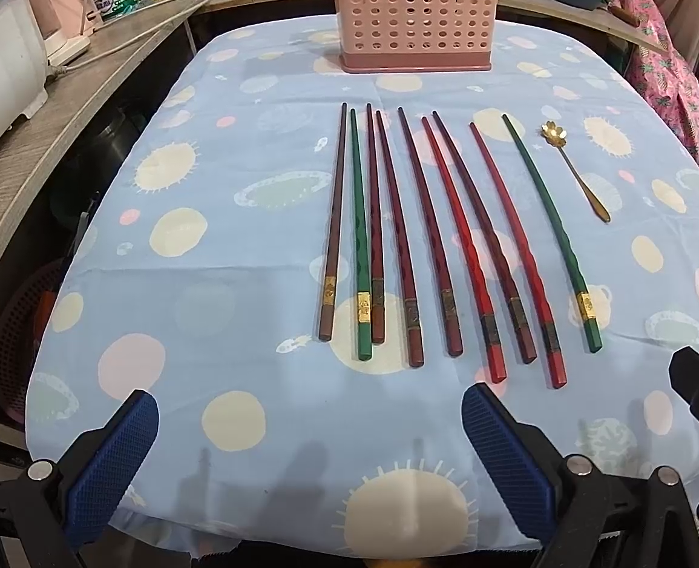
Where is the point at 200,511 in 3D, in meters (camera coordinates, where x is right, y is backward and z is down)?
(-0.073, -0.155, 0.119)

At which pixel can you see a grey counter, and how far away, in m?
(2,171), 0.233 m

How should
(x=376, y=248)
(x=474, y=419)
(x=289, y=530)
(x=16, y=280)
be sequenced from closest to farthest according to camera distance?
(x=474, y=419), (x=289, y=530), (x=376, y=248), (x=16, y=280)

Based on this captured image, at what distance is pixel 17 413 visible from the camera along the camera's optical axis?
34.1 cm

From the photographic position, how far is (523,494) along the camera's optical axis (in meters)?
0.071

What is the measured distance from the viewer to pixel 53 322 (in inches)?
8.49

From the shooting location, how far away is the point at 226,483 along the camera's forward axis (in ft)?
0.536

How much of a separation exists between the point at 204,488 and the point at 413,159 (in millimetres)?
269

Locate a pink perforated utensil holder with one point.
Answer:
(411, 17)

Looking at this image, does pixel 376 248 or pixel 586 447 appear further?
pixel 376 248

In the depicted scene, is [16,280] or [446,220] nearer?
[446,220]

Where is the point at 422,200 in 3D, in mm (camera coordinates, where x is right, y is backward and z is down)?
(53, -259, -59)

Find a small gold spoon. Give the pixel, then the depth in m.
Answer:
(575, 171), 0.278 m

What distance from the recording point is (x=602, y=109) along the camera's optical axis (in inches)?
13.29

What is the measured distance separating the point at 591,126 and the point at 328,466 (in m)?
0.407

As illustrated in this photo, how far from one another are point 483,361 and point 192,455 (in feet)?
0.545

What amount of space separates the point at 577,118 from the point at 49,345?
0.535 meters

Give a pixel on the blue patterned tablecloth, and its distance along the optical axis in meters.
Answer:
(215,263), 0.238 meters

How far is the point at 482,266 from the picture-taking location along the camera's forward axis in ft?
0.755

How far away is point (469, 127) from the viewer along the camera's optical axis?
0.309 metres

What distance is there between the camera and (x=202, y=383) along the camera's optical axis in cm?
19.3
